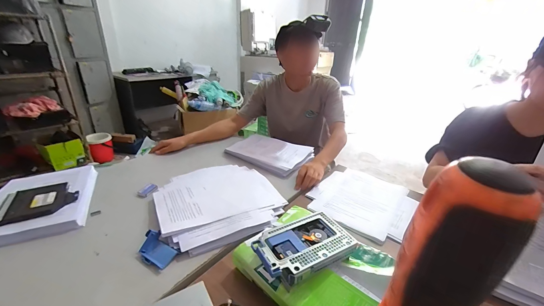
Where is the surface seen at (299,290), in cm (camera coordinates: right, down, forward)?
(4.9, 24.0, 43.6)

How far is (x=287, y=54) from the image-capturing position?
1148 millimetres

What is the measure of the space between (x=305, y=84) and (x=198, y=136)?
0.559 m

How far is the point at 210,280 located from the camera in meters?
0.504

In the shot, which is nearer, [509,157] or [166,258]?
[166,258]

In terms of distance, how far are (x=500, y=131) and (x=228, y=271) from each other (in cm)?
96.6

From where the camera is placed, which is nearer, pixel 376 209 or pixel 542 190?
pixel 542 190

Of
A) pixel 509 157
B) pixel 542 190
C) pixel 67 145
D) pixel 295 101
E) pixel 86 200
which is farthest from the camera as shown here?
pixel 67 145

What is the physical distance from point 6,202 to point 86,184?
0.178 m

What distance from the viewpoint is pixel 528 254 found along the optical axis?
1.761ft

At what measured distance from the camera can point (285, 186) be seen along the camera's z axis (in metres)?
0.875

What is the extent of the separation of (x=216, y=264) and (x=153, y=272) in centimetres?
12.9

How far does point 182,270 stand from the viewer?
1.769ft

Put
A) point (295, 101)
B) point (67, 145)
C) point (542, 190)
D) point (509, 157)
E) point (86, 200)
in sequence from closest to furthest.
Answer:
1. point (542, 190)
2. point (86, 200)
3. point (509, 157)
4. point (295, 101)
5. point (67, 145)

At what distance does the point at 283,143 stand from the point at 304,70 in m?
0.371

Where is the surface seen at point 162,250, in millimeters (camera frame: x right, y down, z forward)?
(-251, 223, 572)

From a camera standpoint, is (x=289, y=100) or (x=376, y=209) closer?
(x=376, y=209)

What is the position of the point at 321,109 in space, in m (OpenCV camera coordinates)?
(0.242, -0.211, 1.211)

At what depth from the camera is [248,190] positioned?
30.02 inches

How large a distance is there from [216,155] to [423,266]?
100.3cm

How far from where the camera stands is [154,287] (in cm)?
50.3

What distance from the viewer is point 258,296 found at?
491 mm

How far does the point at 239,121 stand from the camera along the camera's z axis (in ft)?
4.062
